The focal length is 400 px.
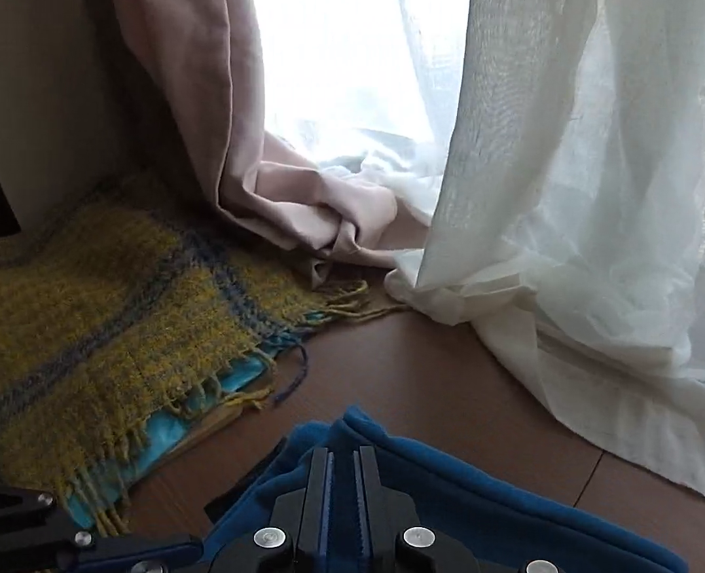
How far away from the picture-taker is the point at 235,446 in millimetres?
337

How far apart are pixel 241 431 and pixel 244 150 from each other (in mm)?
296

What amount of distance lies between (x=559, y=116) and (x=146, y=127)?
540mm

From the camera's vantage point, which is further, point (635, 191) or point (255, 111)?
point (255, 111)

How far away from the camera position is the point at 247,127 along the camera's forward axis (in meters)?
0.417

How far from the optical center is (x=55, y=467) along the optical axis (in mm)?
285

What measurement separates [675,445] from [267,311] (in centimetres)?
46.8

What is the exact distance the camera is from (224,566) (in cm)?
6.0

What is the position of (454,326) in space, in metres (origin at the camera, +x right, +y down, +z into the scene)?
(0.113, 0.042, 0.433)

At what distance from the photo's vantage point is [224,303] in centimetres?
41.7

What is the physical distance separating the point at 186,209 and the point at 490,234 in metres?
0.364

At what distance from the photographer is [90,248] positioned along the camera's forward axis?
447 mm

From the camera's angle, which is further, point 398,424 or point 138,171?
point 138,171

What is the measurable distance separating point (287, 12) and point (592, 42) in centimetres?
34.9

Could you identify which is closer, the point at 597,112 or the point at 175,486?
the point at 597,112

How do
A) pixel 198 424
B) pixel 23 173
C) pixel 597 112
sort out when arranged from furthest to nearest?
pixel 23 173
pixel 198 424
pixel 597 112

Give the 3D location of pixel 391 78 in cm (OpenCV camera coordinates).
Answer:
(4.7, -25.0, 43.5)

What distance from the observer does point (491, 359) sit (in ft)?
1.298

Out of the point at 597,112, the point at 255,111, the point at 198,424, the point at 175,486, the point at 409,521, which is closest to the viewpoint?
the point at 409,521

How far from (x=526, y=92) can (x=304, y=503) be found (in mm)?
280

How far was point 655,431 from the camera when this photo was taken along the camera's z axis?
0.305 meters

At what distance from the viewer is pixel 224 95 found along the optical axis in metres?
0.404

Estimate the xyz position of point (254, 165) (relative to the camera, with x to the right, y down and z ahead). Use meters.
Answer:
(-0.106, -0.136, 0.424)
